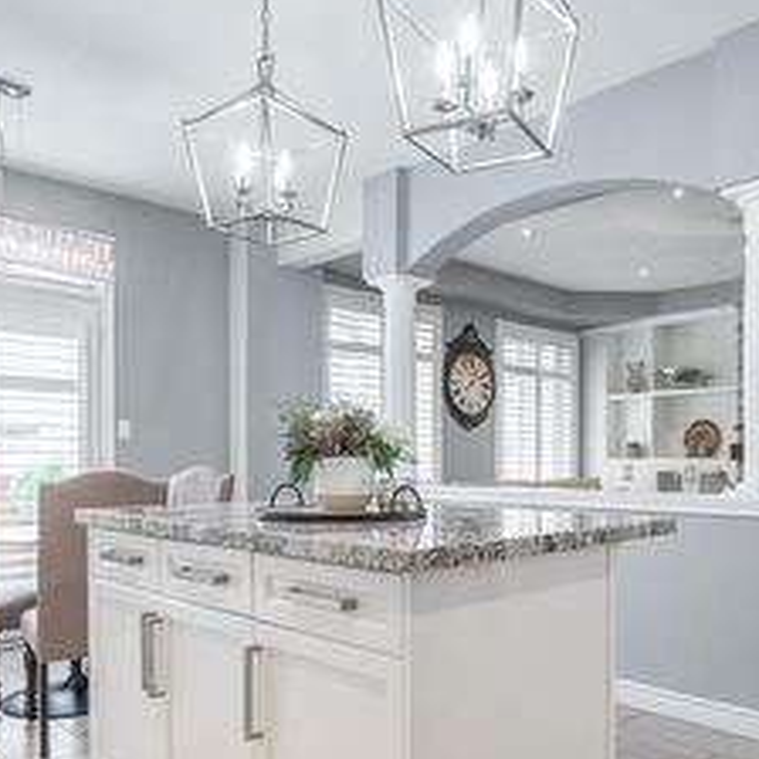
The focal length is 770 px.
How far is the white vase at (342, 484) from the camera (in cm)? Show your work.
Endpoints: (311, 484), (373, 484)
Real size ≈ 16.5 cm
Size in the image = 373 - 311 = 62 px
Depth = focal length × real size / size in the image = 770 × 16.5 / 62 = 204.9 cm
